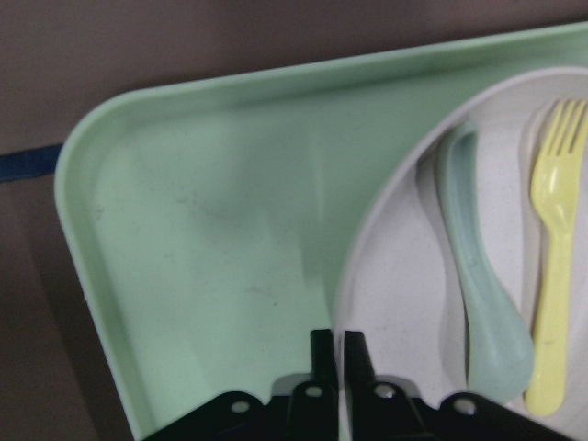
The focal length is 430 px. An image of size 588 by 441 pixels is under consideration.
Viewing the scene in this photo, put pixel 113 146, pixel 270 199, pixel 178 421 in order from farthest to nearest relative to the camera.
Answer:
pixel 270 199, pixel 113 146, pixel 178 421

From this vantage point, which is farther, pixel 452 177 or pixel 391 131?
pixel 391 131

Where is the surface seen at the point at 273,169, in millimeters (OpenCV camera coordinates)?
(-12, -22, 185)

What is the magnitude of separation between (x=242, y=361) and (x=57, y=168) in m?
0.11

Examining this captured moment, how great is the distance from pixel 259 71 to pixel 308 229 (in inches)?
2.78

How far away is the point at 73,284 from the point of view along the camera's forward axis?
17.3 cm

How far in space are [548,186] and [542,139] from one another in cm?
2.2

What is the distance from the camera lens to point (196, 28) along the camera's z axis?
0.536 feet

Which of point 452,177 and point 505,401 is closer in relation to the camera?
point 452,177

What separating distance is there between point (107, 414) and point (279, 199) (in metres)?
0.12

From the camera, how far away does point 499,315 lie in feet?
0.64

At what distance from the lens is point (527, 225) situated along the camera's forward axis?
19.7cm

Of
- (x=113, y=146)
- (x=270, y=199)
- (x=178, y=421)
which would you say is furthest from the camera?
(x=270, y=199)

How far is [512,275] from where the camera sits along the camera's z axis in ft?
0.66

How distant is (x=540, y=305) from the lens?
20.8cm

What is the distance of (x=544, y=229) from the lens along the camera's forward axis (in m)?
0.20

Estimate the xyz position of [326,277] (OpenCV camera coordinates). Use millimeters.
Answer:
(12, 27, 203)

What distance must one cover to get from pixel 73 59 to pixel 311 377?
138 mm

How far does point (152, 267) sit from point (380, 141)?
4.48 inches

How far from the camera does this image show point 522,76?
0.17 meters

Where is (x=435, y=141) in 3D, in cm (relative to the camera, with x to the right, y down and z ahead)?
(5.4, -3.1, 17.2)

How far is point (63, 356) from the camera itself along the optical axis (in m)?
0.18

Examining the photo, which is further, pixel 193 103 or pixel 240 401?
pixel 193 103
